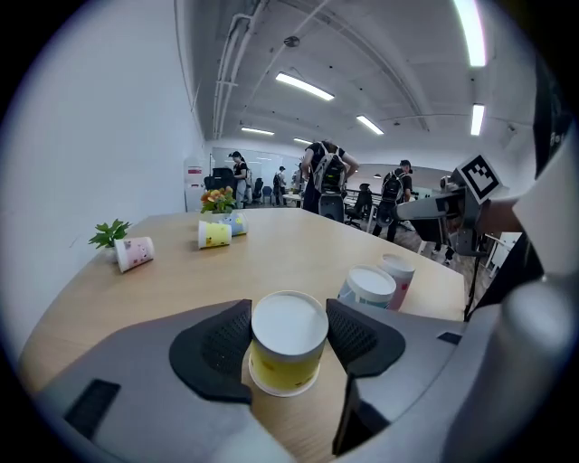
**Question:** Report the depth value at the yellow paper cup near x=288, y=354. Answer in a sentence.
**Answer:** In this image, the depth of the yellow paper cup near x=288, y=354 is roughly 58mm.

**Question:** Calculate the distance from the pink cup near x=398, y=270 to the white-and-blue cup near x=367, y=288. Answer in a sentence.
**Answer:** The distance from the pink cup near x=398, y=270 to the white-and-blue cup near x=367, y=288 is 74mm.

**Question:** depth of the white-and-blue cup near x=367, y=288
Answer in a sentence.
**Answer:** The distance from the camera to the white-and-blue cup near x=367, y=288 is 118mm.

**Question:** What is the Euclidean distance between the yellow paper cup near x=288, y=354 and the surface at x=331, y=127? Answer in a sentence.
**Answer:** The distance from the yellow paper cup near x=288, y=354 to the surface at x=331, y=127 is 6571mm.

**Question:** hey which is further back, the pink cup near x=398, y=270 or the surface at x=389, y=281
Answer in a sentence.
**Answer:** In this photo, of the pink cup near x=398, y=270 and the surface at x=389, y=281, the more distant one is the pink cup near x=398, y=270.

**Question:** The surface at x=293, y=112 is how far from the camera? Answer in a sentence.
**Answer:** The depth of the surface at x=293, y=112 is 3978mm.

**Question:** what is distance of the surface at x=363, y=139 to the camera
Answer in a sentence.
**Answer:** The distance from the camera to the surface at x=363, y=139 comes out to 4446mm.

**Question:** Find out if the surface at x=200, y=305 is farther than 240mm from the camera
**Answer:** No.

